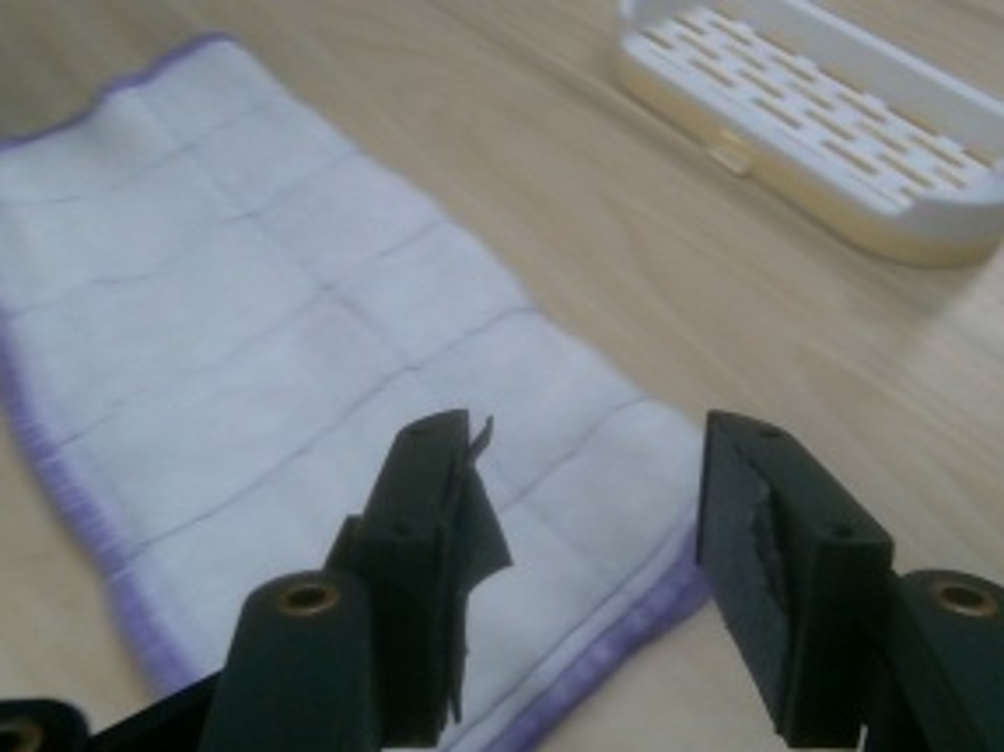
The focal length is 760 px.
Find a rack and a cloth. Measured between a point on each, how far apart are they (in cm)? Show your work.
Rack: pixel (841, 134), depth ≈ 26.2 cm
Cloth: pixel (267, 382), depth ≈ 21.4 cm
Gap across the image ≈ 20.2 cm
Depth gap = 26.2 - 21.4 = 4.8 cm
Total distance = sqrt(gap across the image^2 + depth gap^2) = sqrt(20.2^2 + 4.8^2) = 20.8 cm
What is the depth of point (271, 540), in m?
0.186
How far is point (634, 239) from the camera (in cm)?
24.8
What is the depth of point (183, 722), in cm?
6.3
